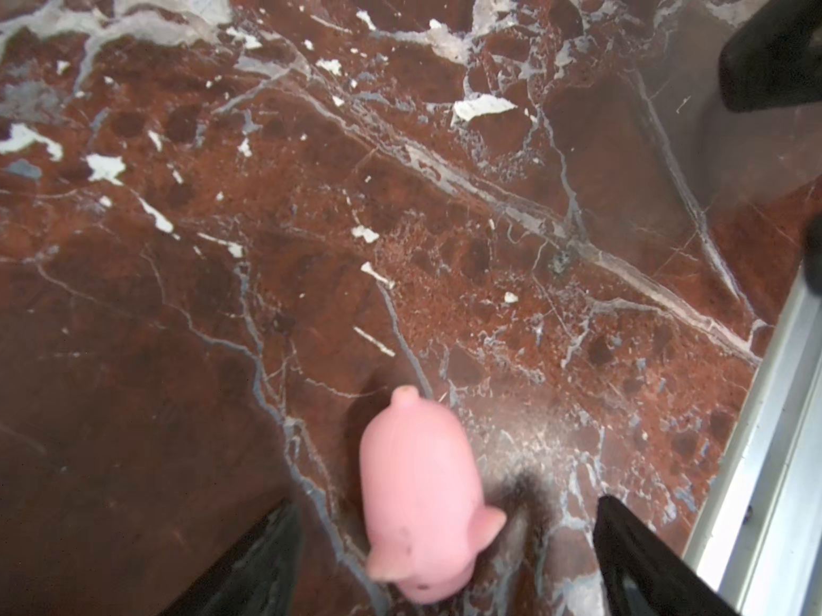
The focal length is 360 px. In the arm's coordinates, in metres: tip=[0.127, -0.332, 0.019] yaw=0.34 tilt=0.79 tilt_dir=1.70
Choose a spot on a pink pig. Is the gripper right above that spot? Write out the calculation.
Pink pig: pixel (430, 519)
Where the gripper would land: (445, 521)
Gap right in the image ≈ -0.006 m
Gap up in the image ≈ 0.002 m
Image right, in the arm's axes = (cos(yaw), sin(yaw)) = (cos(0.34), sin(0.34)) = (0.943, 0.333)
Image up, in the arm's axes = (-sin(yaw), cos(yaw)) = (-0.333, 0.943)
Move = gap right * image right + gap up * image up = -0.006 * (0.943, 0.333) + 0.002 * (-0.333, 0.943) = (-0.006, 0.000) m
New position = tip + move = (0.127, -0.332) + (-0.006, 0.000) = (0.121, -0.332) m
Distance to move = sqrt((-0.006)^2 + 0.000^2) = 0.006 m
Lined up (within 0.02 m)? 0.006 < 0.02, so yes
